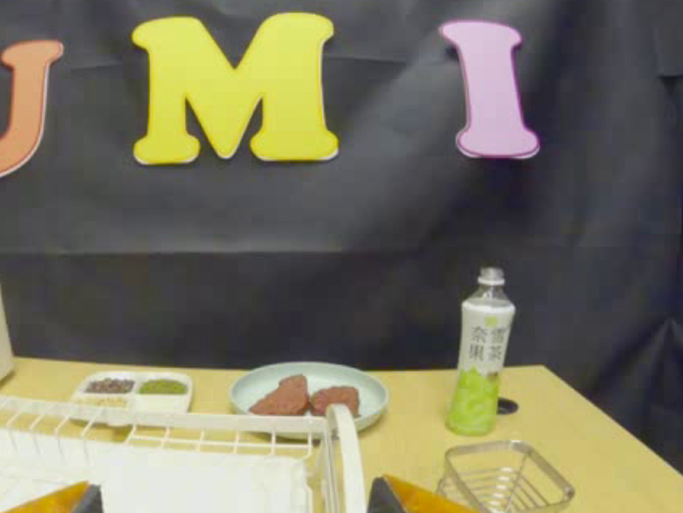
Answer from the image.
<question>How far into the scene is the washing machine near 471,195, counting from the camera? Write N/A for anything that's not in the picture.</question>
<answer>N/A</answer>
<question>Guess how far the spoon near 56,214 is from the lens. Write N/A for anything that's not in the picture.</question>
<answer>N/A</answer>
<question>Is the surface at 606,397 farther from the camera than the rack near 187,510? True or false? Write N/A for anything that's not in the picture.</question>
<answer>True</answer>
